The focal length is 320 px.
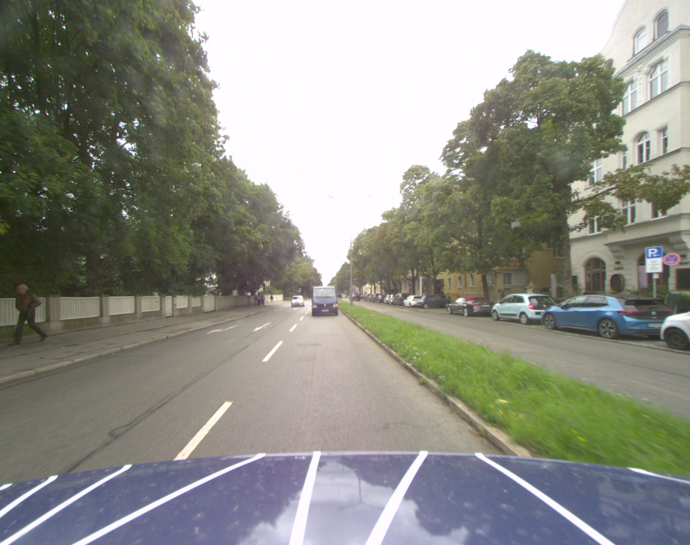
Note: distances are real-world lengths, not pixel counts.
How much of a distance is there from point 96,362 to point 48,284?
5682 mm

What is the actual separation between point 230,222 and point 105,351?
55.7 ft

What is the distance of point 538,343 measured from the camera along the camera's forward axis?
1102cm

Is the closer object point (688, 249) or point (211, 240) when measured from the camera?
point (688, 249)

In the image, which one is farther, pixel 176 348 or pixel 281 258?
pixel 281 258

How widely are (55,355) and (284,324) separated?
405 inches

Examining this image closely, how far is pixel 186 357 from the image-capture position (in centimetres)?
847

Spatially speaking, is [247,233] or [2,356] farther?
[247,233]

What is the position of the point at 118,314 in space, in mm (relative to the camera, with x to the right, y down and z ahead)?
(-11649, 2141, 15080)

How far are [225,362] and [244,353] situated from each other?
4.13ft

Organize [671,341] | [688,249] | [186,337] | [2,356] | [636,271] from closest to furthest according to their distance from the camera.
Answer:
[2,356] < [671,341] < [186,337] < [688,249] < [636,271]

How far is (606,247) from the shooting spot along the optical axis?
78.1 ft

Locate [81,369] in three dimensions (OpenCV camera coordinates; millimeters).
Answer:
(-6667, 2433, 7233)

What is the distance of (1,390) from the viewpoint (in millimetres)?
5518

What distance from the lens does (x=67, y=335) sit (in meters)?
11.7

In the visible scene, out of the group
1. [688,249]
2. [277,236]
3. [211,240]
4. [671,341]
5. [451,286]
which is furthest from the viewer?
[451,286]

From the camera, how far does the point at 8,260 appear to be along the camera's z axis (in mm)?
9333

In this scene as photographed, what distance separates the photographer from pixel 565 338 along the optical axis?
41.3 ft

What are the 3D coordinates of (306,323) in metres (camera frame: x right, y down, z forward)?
(-2.21, 2.86, 17.28)

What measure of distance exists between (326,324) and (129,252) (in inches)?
414

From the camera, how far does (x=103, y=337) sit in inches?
457

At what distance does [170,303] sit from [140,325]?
506cm

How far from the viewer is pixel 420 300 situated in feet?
111
